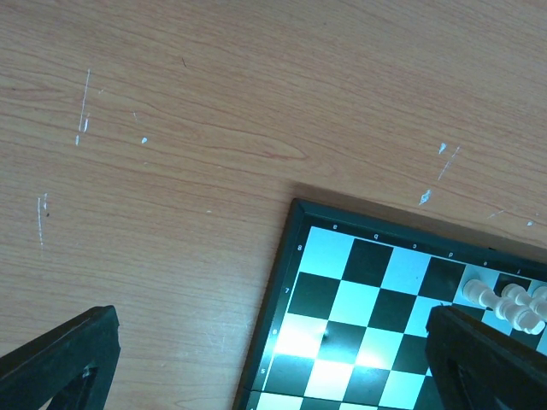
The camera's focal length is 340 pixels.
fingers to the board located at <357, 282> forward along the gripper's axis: 12 cm.
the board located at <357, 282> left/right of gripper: Right.
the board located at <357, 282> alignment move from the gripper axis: 6 cm right, 8 cm down.
